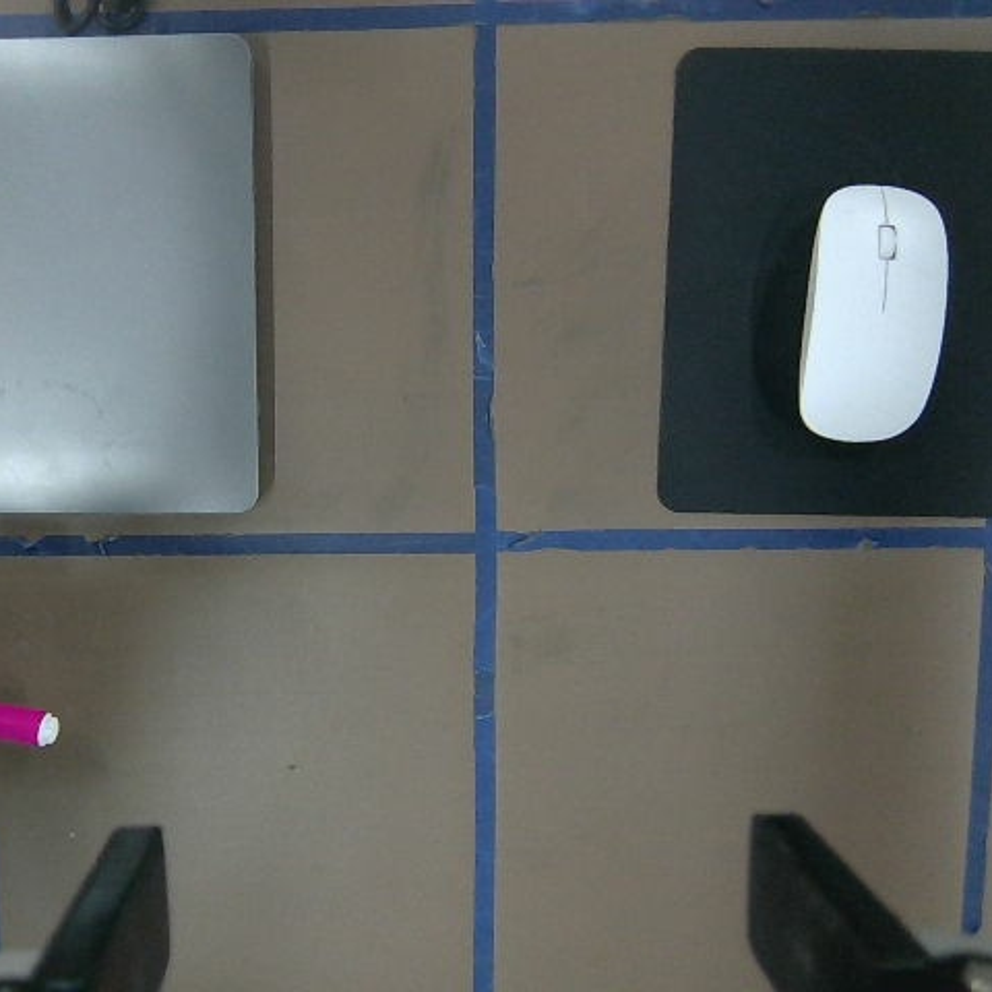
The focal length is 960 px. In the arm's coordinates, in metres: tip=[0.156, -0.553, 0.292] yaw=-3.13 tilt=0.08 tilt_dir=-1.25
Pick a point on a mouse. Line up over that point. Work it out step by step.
Mouse: at (877, 308)
Spot straight below the gripper: (424, 598)
Error right in the picture ≈ 0.195 m
Error up in the picture ≈ 0.126 m
Picture right, in the arm's axes = (cos(yaw), sin(yaw)) = (cos(-3.13), sin(-3.13)) = (-1.000, -0.012)
Picture up, in the arm's axes = (-sin(yaw), cos(yaw)) = (0.012, -1.000)
Move = error right * picture right + error up * picture up = 0.195 * (-1.000, -0.012) + 0.126 * (0.012, -1.000) = (-0.193, -0.128) m
Target = tip + move = (0.156, -0.553) + (-0.193, -0.128) = (-0.037, -0.681) m
Length of the move = sqrt((-0.193)^2 + (-0.128)^2) = 0.232 m
Lined up already (within 0.02 m)? 0.232 >= 0.02, so no
